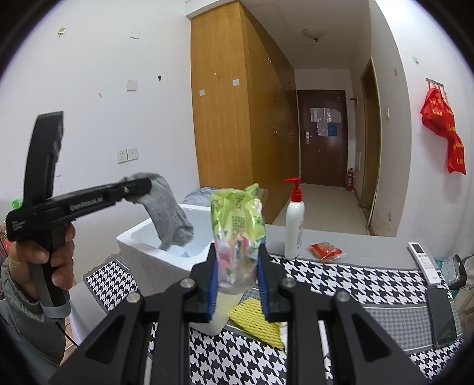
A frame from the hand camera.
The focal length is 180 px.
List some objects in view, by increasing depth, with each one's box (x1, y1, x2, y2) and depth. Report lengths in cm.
white foam box: [117, 204, 242, 335]; 22.2 cm
yellow cloth: [229, 298, 284, 350]; 26.8 cm
white pump bottle: [284, 178, 305, 260]; 39.0 cm
red snack packet: [307, 242, 344, 262]; 40.5 cm
wooden wardrobe: [191, 1, 299, 223]; 135.6 cm
red fire extinguisher: [346, 168, 355, 192]; 308.5 cm
brown door: [297, 90, 348, 187]; 330.7 cm

